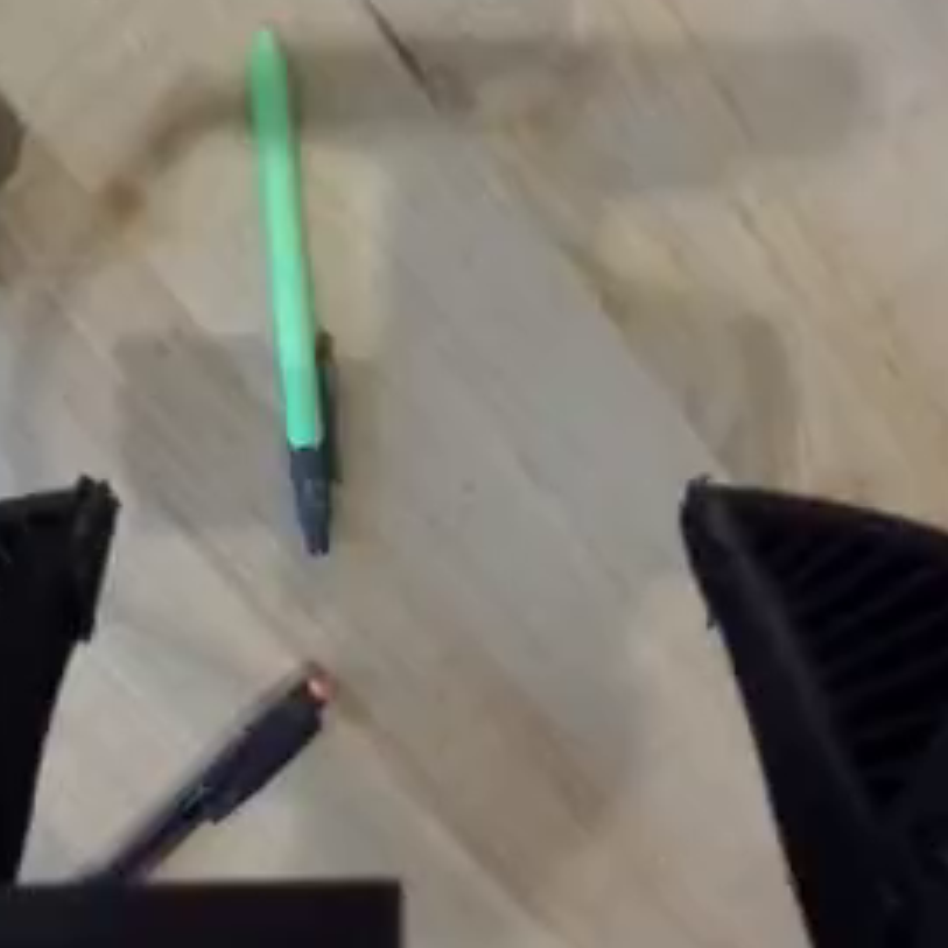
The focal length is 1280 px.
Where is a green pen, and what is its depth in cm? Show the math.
Position in the image: (306, 348)
Endpoints: (268, 29), (322, 551)
Apparent size = √((322 - 268)² + (551 - 29)²) = 525 px
Physical size ≈ 14.7 cm
Distance = focal length · physical size / apparent size = 1280 · 14.7 / 525 = 35.8 cm
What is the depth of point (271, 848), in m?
0.41
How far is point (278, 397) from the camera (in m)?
0.37
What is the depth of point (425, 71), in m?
0.35
